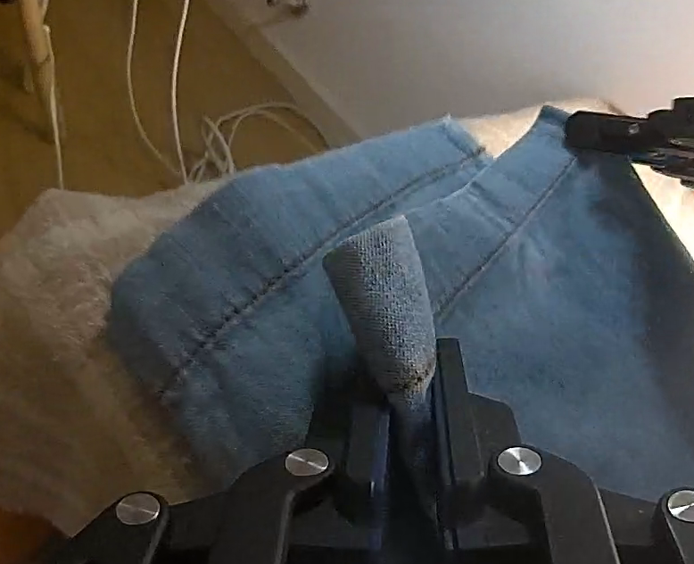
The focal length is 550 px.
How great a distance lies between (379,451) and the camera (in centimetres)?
9.2

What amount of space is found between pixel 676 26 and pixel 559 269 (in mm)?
488

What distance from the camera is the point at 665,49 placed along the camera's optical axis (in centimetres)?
47.7

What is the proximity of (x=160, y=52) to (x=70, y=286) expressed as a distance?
2.399ft

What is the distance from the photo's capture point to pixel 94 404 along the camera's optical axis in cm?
11.7

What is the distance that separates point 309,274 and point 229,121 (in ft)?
2.151

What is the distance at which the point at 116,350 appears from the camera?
120 mm

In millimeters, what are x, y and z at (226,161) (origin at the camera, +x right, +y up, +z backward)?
(-157, 151, -681)

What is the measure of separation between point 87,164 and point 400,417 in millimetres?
576

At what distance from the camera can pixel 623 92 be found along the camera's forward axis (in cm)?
52.5

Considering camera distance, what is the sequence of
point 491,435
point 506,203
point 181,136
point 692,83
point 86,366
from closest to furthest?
point 491,435, point 86,366, point 506,203, point 692,83, point 181,136

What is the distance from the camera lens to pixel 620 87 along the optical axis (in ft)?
1.719

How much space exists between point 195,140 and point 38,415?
23.89 inches

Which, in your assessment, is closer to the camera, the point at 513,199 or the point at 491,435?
the point at 491,435

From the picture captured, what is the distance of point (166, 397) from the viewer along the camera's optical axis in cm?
11.3

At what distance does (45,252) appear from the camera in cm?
13.5

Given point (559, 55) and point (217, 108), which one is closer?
point (559, 55)

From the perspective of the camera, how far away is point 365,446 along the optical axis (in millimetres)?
92

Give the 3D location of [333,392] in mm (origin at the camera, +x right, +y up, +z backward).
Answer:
(-3, -23, -112)

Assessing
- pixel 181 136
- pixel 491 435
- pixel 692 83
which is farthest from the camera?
pixel 181 136

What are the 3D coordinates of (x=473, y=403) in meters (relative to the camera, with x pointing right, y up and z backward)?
(0.024, -0.024, -0.102)

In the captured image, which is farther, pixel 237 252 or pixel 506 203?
pixel 506 203

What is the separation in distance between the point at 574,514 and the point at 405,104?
0.689 metres
